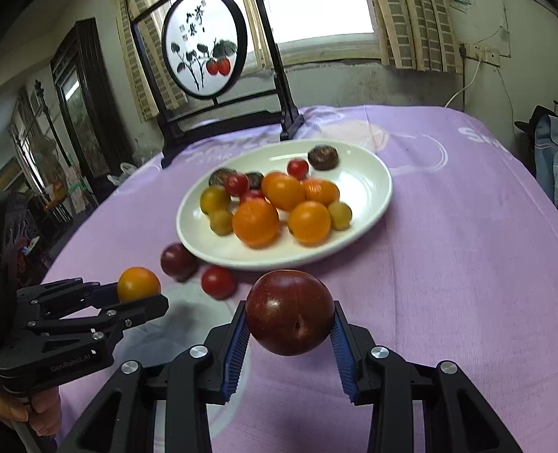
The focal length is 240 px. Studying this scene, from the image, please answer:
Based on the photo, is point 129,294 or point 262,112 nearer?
point 129,294

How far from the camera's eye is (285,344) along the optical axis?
0.093m

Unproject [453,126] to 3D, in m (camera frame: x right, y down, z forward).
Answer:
(0.346, -0.213, 0.354)

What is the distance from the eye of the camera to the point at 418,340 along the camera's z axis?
0.427ft

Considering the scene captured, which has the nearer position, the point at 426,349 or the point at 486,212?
the point at 426,349

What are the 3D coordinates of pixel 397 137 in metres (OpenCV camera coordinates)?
(0.198, -0.155, 0.348)

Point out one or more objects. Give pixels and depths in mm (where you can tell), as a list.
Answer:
- dark red plum [289, 310]: 93 mm
- round painted screen [204, 42]
- white plate [377, 176]: 258 mm

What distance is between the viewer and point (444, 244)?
0.182 metres

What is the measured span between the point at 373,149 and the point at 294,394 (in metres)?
0.345

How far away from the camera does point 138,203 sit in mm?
433

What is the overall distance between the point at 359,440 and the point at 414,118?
53.0 centimetres

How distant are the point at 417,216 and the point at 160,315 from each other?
0.828 feet

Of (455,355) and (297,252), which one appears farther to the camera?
(297,252)

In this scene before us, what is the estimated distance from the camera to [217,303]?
0.203 metres

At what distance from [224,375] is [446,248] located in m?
0.208

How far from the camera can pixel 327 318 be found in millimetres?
98

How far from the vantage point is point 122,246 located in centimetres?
32.8

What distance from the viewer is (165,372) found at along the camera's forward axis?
6.6 centimetres
